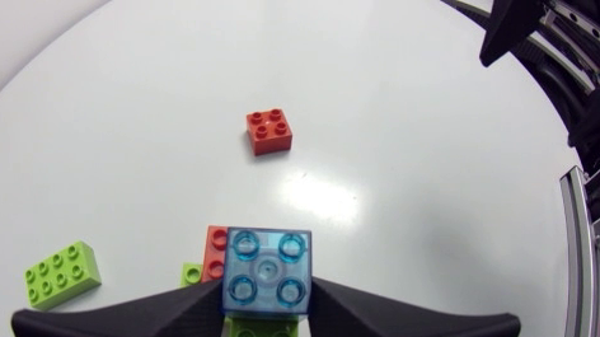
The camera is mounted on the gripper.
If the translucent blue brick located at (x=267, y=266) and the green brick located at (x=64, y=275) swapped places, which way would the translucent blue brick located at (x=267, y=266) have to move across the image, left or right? left
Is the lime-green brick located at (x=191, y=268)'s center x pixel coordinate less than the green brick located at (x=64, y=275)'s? no
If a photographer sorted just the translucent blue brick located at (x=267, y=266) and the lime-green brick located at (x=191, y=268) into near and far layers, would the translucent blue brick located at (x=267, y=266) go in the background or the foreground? the foreground
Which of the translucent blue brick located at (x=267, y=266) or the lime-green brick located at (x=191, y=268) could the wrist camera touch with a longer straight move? the lime-green brick
